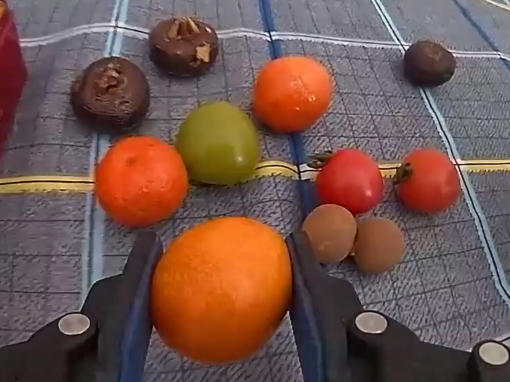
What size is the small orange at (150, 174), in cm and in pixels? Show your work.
True span ≈ 3.8 cm
Opposite edges: (98, 201), (182, 159)
Span in the image = sqrt((182 - 98)^2 + (201 - 159)^2) = 94 px
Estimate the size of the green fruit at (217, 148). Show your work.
True span ≈ 3.6 cm
Opposite edges: (217, 101), (217, 184)
Span in the image = 184 - 101 = 83 px
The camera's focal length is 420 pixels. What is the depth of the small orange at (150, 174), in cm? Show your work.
Distance = focal length * true span / span in the image = 420 * 3.8 / 94 = 17.0 cm
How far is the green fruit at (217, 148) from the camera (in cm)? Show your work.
Distance = focal length * true span / span in the image = 420 * 3.6 / 83 = 18.2 cm
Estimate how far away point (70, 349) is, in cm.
6.9
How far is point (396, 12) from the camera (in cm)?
32.7
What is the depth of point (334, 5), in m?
0.319
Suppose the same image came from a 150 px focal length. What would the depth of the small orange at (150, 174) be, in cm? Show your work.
Distance = focal length * true span / span in the image = 150 * 3.8 / 94 = 6.1 cm
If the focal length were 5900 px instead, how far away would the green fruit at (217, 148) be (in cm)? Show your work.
Distance = focal length * true span / span in the image = 5900 * 3.6 / 83 = 255.9 cm
